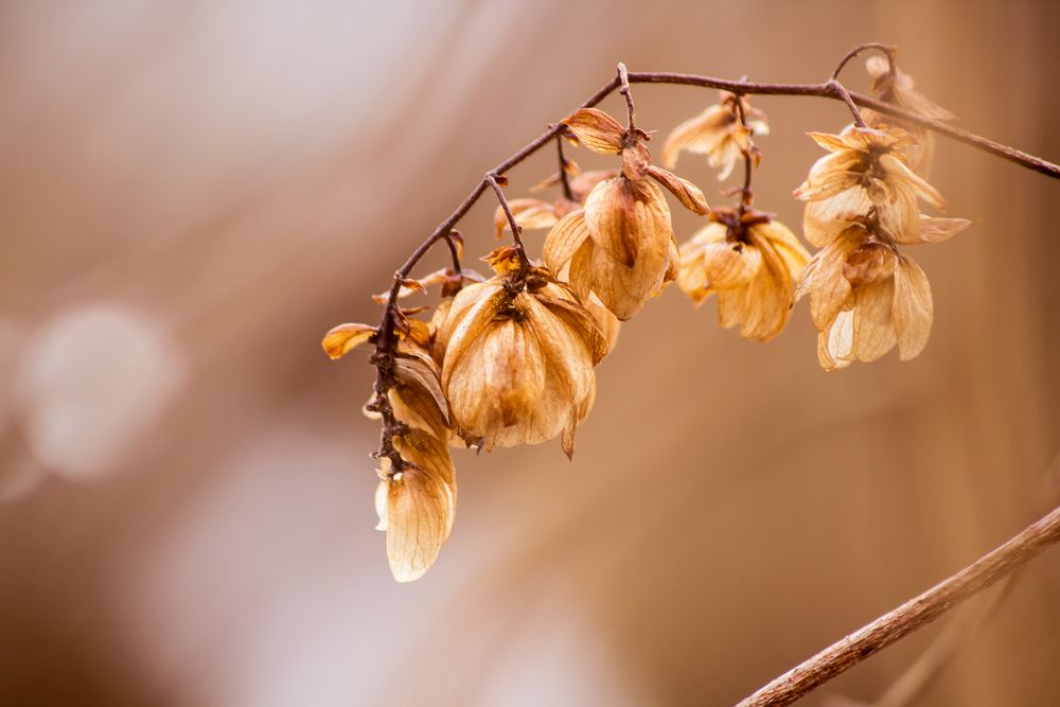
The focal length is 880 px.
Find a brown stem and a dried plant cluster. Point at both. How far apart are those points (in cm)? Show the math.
Brown stem: pixel (745, 158), depth ~ 17.6 cm
Dried plant cluster: pixel (620, 267), depth ~ 13.5 cm
Difference across the image ~ 3.9 cm
Depth difference = 17.6 - 13.5 = 4.1 cm
Straight-line distance = sqrt(difference across the image**2 + depth difference**2) = sqrt(3.9**2 + 4.1**2) = 5.7 cm
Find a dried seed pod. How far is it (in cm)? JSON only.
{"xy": [518, 360], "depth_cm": 13.1}
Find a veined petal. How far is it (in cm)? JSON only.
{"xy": [419, 506], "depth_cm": 14.0}
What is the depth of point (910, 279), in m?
0.14
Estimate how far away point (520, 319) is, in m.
0.14
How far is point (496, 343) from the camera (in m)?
0.13
